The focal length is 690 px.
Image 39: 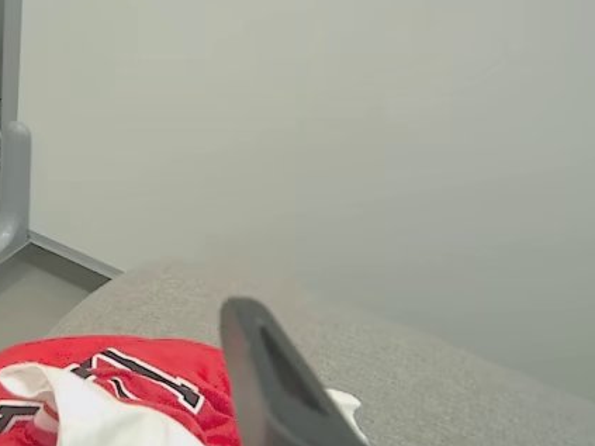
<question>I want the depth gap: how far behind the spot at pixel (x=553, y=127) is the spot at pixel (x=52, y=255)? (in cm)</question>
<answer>approximately 31.7 centimeters</answer>
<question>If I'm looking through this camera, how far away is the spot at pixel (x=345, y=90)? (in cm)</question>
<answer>approximately 73.6 centimeters</answer>
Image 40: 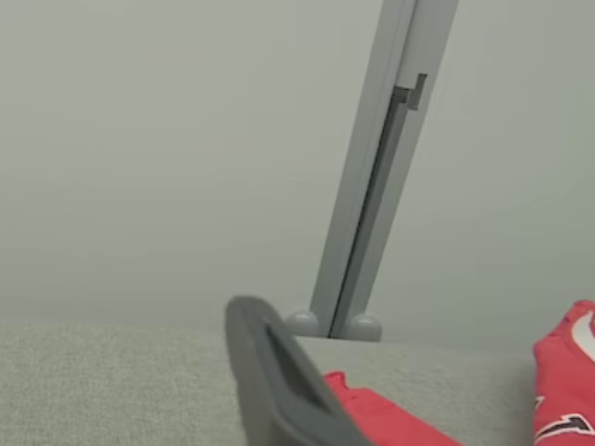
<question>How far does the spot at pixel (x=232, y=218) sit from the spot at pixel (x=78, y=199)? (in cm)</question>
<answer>approximately 16.1 centimeters</answer>
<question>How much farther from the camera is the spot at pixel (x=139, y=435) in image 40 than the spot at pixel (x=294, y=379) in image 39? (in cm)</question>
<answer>23.2 centimeters</answer>
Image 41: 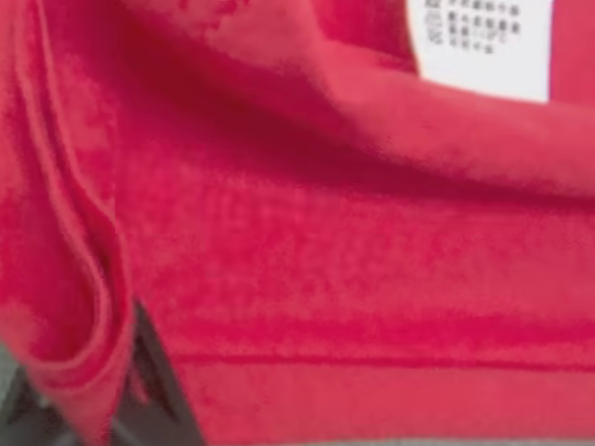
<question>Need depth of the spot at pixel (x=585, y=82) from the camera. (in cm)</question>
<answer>approximately 15.8 centimeters</answer>
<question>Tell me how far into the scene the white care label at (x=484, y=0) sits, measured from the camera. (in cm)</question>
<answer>approximately 12.8 centimeters</answer>
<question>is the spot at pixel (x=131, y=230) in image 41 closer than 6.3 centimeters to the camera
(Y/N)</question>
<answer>N</answer>
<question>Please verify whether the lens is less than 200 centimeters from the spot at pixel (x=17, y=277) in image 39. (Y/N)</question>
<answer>Y</answer>
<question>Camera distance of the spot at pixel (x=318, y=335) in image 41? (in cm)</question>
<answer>approximately 12.6 centimeters</answer>
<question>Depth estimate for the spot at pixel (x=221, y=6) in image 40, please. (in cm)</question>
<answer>approximately 64.4 centimeters</answer>
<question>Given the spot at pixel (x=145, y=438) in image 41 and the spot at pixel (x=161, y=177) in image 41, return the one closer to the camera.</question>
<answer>the spot at pixel (x=145, y=438) in image 41</answer>
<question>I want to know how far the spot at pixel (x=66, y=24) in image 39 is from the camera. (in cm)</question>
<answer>approximately 79.9 centimeters</answer>
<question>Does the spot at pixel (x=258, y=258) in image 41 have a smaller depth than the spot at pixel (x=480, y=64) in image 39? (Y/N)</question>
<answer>Y</answer>
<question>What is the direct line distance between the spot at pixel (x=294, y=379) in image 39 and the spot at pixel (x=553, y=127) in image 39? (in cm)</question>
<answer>approximately 65.4 centimeters</answer>
